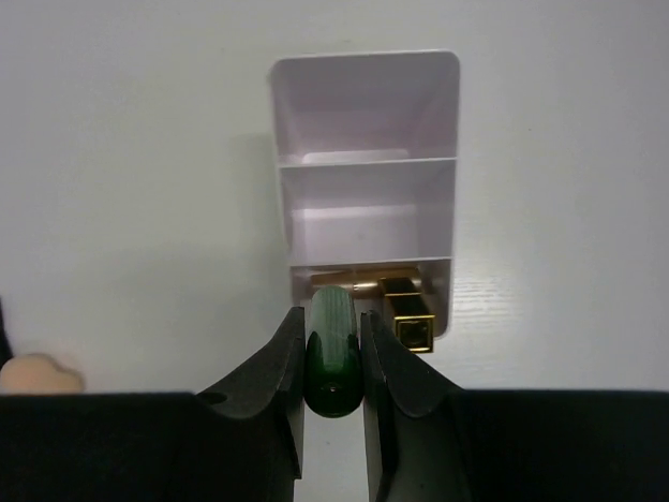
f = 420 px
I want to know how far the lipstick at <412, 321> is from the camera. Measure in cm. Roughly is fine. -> 23
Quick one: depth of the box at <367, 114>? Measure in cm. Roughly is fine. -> 26
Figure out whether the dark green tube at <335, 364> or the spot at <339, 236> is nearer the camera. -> dark green tube at <335, 364>
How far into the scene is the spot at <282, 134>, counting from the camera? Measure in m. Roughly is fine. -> 0.23
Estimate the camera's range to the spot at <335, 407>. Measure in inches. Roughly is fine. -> 4
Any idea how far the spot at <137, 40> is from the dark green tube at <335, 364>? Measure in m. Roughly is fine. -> 0.35
